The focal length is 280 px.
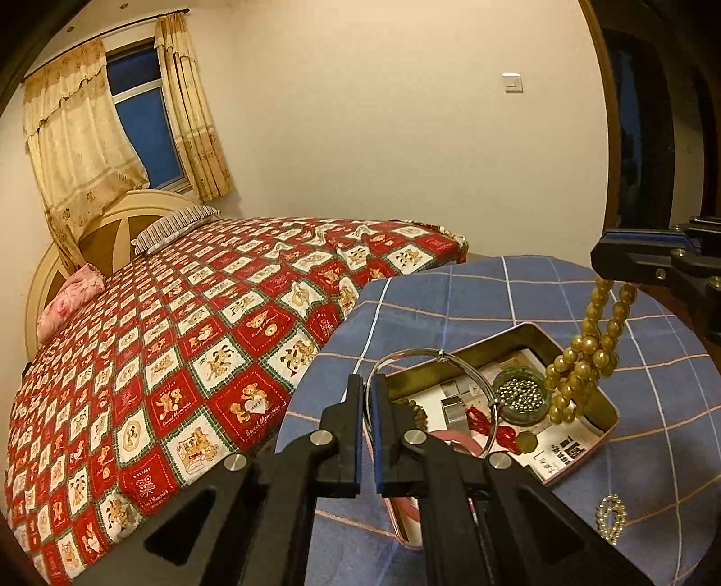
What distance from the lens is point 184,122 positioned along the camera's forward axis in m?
1.37

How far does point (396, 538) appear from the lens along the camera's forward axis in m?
0.16

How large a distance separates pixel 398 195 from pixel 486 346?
1.49 m

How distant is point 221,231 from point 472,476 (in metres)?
1.39

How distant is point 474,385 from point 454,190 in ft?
4.35

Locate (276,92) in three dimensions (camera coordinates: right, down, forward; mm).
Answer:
(-664, -1657, 1539)

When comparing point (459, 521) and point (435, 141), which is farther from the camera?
point (435, 141)

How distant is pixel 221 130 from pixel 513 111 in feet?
6.80

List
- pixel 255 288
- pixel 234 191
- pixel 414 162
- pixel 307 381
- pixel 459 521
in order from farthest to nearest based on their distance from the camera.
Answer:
pixel 234 191 > pixel 414 162 > pixel 255 288 > pixel 307 381 > pixel 459 521

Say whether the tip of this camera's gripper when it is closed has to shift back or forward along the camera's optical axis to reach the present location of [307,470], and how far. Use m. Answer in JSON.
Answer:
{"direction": "back", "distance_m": 0.067}

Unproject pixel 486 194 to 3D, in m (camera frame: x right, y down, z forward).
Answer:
(0.625, -0.590, 1.216)

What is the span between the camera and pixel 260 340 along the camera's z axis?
0.39 m

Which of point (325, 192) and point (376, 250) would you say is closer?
point (376, 250)

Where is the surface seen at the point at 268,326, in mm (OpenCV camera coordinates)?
(-146, 24, 409)

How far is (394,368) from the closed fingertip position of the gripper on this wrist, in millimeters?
179

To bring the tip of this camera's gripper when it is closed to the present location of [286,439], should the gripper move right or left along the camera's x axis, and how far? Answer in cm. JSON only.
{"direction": "left", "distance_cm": 7.6}

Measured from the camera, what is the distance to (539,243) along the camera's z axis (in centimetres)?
117.6

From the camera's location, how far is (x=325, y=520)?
0.570ft

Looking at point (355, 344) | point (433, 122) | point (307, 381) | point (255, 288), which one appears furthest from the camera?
point (433, 122)

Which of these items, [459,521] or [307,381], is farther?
[307,381]

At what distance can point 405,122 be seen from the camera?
4.037 ft

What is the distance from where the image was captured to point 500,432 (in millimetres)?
213

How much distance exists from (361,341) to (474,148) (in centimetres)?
125.6

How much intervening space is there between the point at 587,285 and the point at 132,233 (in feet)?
7.51

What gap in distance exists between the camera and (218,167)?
1.72 metres

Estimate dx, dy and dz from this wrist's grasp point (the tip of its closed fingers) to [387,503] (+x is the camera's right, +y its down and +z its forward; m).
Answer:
(0.016, 0.093, 0.021)

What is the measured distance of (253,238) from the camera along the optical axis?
883mm
